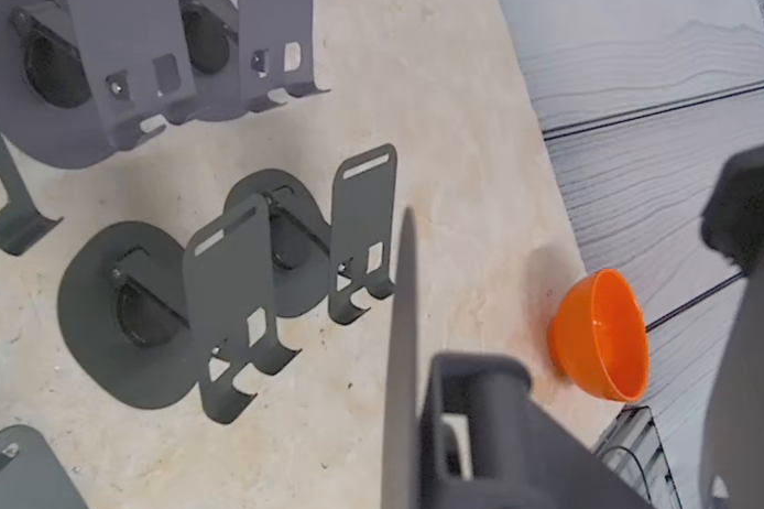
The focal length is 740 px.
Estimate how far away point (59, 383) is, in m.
0.314
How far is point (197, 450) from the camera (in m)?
0.359
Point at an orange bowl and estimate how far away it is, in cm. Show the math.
Pixel: (598, 332)
Edge pixels: (599, 271), (599, 397)
Size in pixels = 397 − 271 = 126 px
True size ≈ 10.2 cm
Distance = focal length × true size ÷ size in pixels = 740 × 10.2 ÷ 126 = 59.9 cm
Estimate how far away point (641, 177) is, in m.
0.720
